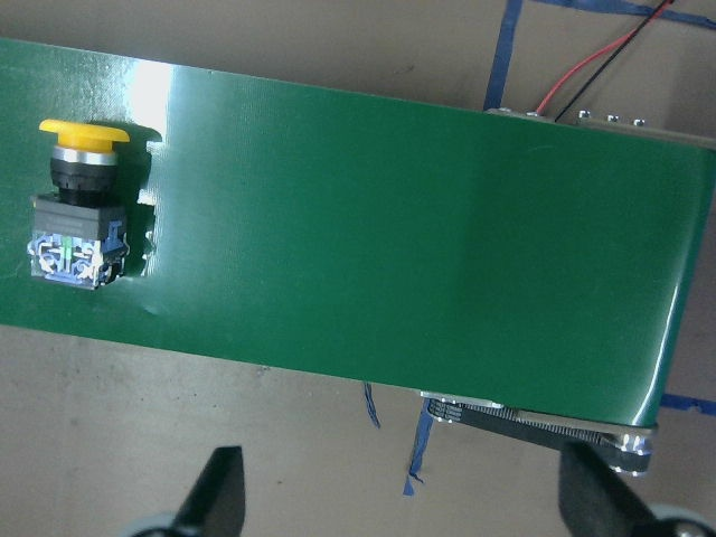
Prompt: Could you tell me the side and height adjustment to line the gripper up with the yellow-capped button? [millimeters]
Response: Left by 147 millimeters; up by 111 millimeters.

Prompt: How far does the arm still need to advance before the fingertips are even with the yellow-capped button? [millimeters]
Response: Around 105 millimeters.

